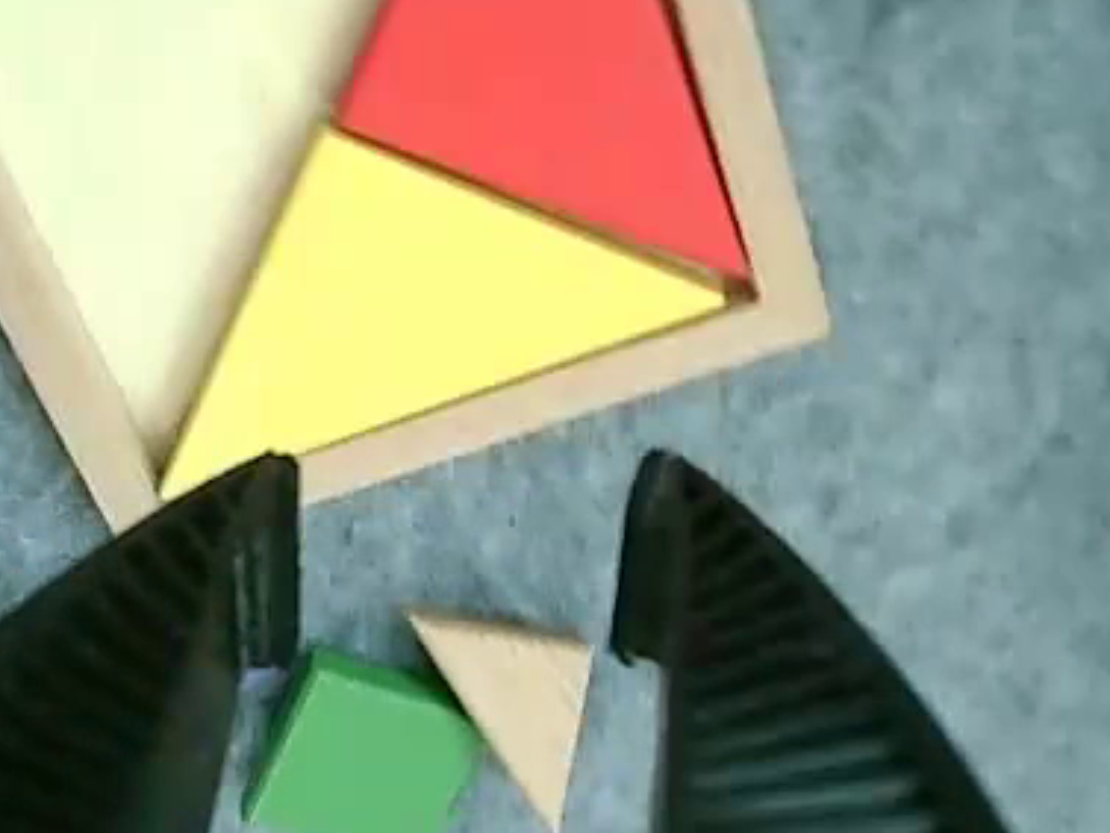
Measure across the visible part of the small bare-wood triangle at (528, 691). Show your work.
Actual span ≈ 2.4 cm
Opposite edges: (477, 725), (590, 650)
Span in the image = sqrt((590 - 477)^2 + (725 - 650)^2) = 136 px
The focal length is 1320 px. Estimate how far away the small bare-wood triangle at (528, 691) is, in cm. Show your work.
Distance = focal length * actual span / span in the image = 1320 * 2.4 / 136 = 23.3 cm
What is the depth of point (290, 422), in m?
0.212
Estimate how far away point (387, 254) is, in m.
0.201
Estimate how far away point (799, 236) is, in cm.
20.2
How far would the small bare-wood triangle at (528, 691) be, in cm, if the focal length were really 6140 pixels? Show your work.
Distance = focal length * actual span / span in the image = 6140 * 2.4 / 136 = 108.4 cm
